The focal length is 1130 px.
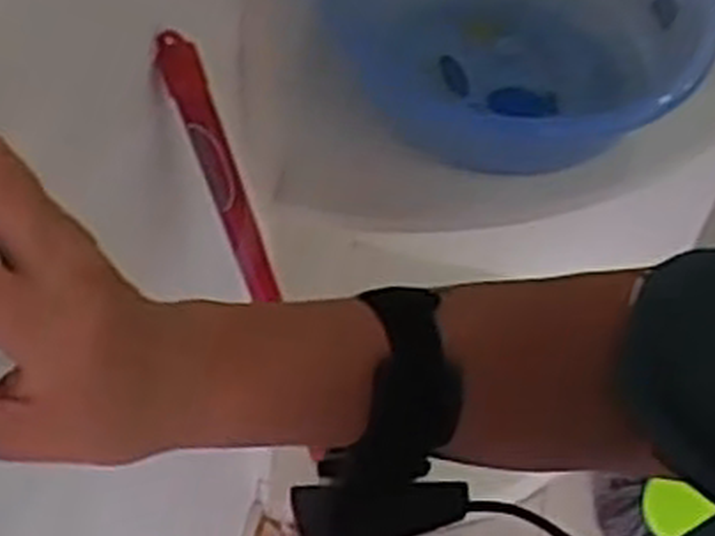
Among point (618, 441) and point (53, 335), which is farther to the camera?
point (618, 441)

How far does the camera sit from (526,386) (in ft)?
1.516

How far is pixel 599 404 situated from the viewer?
0.465m

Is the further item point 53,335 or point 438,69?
point 438,69

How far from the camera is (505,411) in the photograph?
464mm

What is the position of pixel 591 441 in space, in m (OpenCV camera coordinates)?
(0.095, 0.071, 0.470)

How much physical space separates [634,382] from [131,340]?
0.206m

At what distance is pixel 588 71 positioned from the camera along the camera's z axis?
103.9cm

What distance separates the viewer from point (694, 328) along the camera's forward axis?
0.459 meters

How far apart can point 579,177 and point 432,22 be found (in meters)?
0.207

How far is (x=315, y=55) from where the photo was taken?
1023mm

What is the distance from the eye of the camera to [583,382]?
0.464m

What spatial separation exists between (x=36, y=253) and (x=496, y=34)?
2.711ft

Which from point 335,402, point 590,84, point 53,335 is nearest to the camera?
point 53,335

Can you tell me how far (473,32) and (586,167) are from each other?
0.184 m

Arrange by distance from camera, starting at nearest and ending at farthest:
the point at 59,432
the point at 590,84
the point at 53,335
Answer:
the point at 53,335 < the point at 59,432 < the point at 590,84

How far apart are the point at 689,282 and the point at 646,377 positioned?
0.042m

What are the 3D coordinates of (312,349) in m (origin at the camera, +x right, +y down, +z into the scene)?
(-0.017, 0.031, 0.433)

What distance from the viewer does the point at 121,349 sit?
368mm

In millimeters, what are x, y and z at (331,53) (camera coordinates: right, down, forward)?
(-24, -194, 1029)

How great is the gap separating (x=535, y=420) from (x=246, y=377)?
125mm

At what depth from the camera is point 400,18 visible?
3.541 feet

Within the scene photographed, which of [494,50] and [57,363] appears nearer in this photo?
[57,363]
